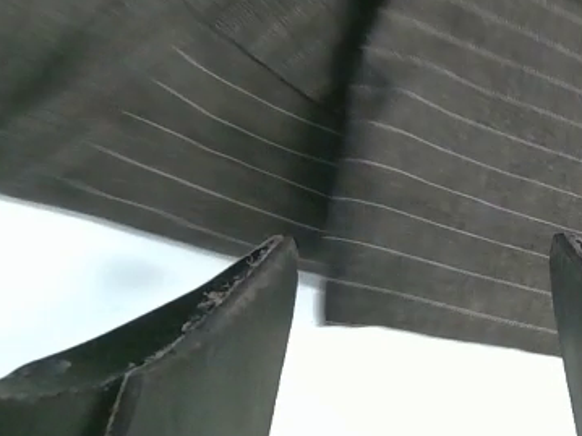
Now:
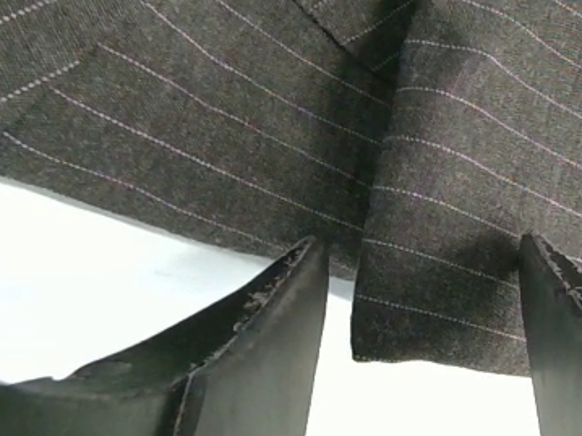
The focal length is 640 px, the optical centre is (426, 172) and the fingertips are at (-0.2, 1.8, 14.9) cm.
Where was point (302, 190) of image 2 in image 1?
[284, 206]
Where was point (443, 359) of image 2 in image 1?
[393, 325]
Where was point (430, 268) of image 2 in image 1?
[376, 255]
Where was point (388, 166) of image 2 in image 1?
[337, 181]
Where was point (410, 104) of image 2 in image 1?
[352, 134]
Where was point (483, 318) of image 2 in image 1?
[425, 293]
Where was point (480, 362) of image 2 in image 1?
[425, 328]
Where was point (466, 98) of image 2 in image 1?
[395, 126]
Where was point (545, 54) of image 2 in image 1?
[462, 87]
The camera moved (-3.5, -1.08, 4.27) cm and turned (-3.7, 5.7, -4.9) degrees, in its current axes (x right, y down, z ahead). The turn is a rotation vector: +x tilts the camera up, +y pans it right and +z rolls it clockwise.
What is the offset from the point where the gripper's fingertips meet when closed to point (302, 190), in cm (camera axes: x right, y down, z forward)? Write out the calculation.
In image 1: (284, 206)
Lens distortion: small
Without the rotation = (284, 206) rotated by (3.7, -5.7, 4.9) degrees = (215, 150)
Parallax in x = 215 − 302 = -87 px
Pixels from centre = 215 − 426 = -211 px
Depth = (focal length × move right − pixels from centre × move ahead) ÷ parallax = (640 × (-3.5) − (-211) × 4.27) ÷ (-87) = (-2240 − (-900.97)) ÷ (-87) = -1339.03 ÷ (-87) = 15.4 cm
Right of the camera = (x − centre x) × depth ÷ focal length = (302 − 426) × 15.4 ÷ 640 = -3.0 cm
Down from the camera = (y − centre y) × depth ÷ focal length = (190 − 172) × 15.4 ÷ 640 = 0.4 cm
Offset = (right, down, depth) − fingertips = (-3.0, 0.4, 15.4) − (-0.2, 1.8, 14.9) = (-2.8, -1.4, 0.5) cm
Between the fingers? maybe
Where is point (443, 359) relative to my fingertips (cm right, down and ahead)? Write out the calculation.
In image 1: (393, 325)
Lens distortion: small
Without the rotation = (393, 325) rotated by (3.7, -5.7, 4.9) degrees = (318, 277)
Parallax in x = 318 − 443 = -125 px
Pixels from centre = 318 − 426 = -108 px
Depth = (focal length × move right − pixels from centre × move ahead) ÷ parallax = (640 × (-3.5) − (-108) × 4.27) ÷ (-125) = (-2240 − (-461.16)) ÷ (-125) = -1778.84 ÷ (-125) = 14.2 cm
Right of the camera = (x − centre x) × depth ÷ focal length = (443 − 426) × 14.2 ÷ 640 = 0.4 cm
Down from the camera = (y − centre y) × depth ÷ focal length = (359 − 172) × 14.2 ÷ 640 = 4.1 cm
Offset = (right, down, depth) − fingertips = (0.4, 4.1, 14.2) − (-0.2, 1.8, 14.9) = (0.6, 2.3, -0.7) cm
Between the fingers? yes
